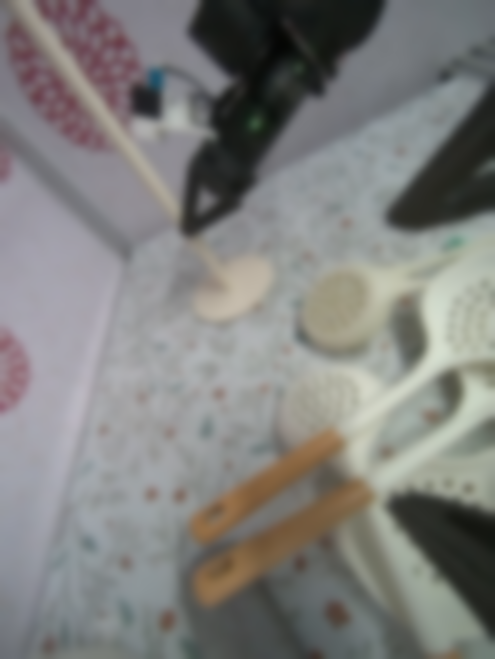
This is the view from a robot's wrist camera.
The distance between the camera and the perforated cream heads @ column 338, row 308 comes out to 303 mm.
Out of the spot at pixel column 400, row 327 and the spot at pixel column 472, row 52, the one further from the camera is the spot at pixel column 472, row 52.
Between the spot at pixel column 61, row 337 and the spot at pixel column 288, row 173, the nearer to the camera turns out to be the spot at pixel column 61, row 337.
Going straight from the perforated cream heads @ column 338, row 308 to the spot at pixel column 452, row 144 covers 242 mm.
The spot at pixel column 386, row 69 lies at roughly 572 mm from the camera.
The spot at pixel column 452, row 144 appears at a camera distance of 67 mm.
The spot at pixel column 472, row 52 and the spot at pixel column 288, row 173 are 368 mm apart.
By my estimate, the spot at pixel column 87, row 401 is 481 mm from the camera.
